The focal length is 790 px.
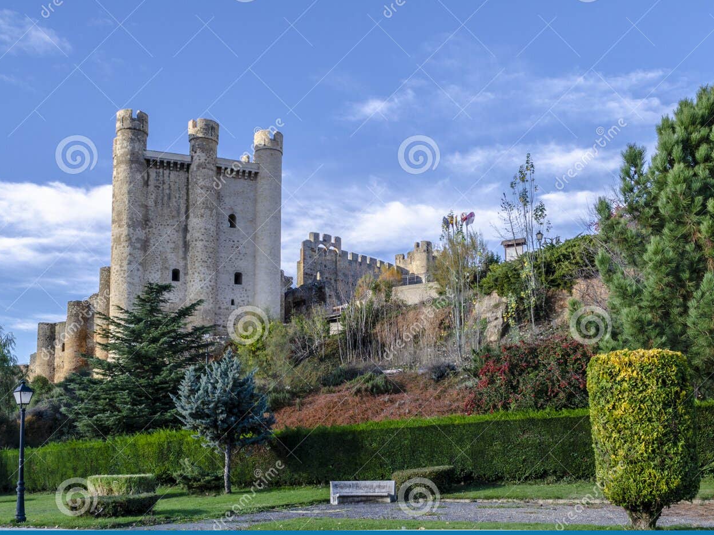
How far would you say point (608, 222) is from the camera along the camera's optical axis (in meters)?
15.6

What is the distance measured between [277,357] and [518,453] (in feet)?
51.1

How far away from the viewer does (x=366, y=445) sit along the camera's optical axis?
61.7 ft

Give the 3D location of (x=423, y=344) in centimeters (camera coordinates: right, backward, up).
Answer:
(265, -3173, -308)

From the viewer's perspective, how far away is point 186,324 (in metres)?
28.8

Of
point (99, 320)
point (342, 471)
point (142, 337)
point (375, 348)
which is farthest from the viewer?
point (99, 320)

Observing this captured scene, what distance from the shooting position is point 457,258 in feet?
107

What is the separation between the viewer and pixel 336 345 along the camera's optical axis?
35.3m

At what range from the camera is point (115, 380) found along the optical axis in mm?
24821

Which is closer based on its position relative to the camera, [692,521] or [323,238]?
[692,521]

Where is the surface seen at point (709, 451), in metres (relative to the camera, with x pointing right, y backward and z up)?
(7.17, -16.41, -3.74)

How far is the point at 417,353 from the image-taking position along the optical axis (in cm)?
3121

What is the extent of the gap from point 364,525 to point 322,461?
26.9 ft

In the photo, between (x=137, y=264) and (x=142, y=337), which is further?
(x=137, y=264)

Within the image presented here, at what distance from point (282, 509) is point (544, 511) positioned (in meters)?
4.84

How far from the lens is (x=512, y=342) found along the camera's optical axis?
82.6 ft

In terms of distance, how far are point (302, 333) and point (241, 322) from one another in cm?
602

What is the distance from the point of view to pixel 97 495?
15.2m

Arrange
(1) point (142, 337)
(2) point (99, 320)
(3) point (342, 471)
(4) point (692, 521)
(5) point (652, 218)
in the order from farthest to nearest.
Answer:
(2) point (99, 320)
(1) point (142, 337)
(3) point (342, 471)
(5) point (652, 218)
(4) point (692, 521)

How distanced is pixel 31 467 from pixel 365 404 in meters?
10.7

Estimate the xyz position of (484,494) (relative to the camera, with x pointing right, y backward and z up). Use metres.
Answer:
(2.55, -16.09, -4.57)

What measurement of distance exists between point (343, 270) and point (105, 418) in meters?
28.2
